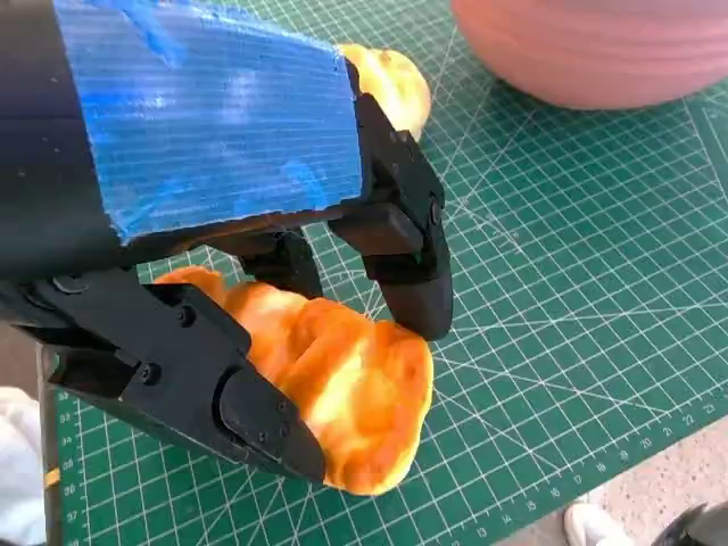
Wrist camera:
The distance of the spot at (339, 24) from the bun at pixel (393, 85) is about 150 mm.
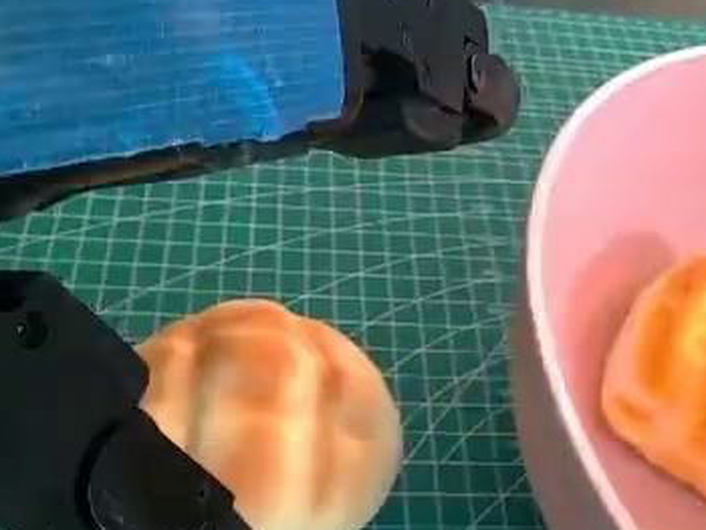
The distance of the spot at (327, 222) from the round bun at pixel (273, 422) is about 113 mm.
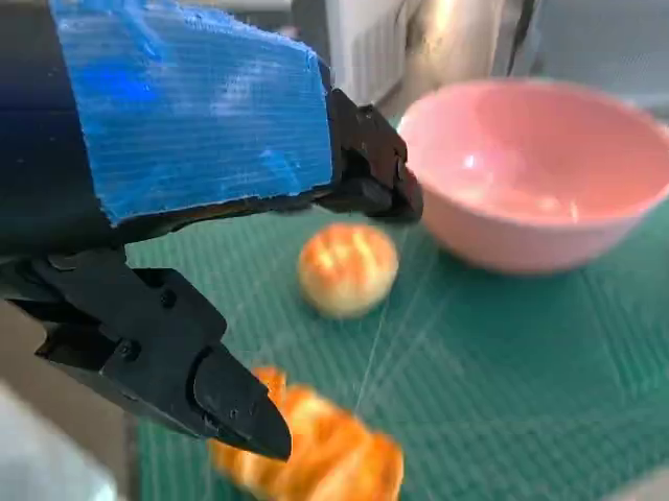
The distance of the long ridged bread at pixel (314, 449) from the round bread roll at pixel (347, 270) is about 127 mm.
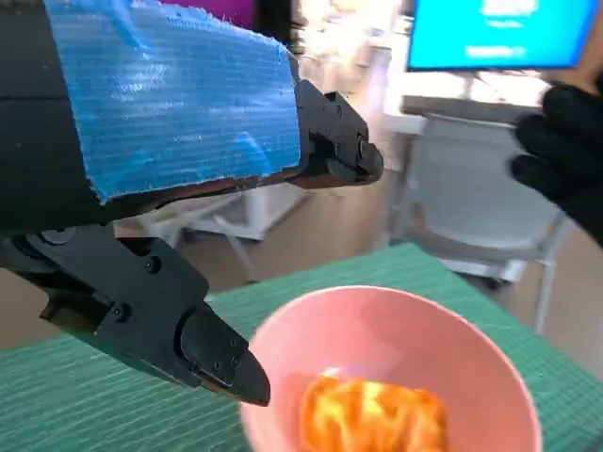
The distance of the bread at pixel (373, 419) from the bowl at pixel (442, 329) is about 101 mm.
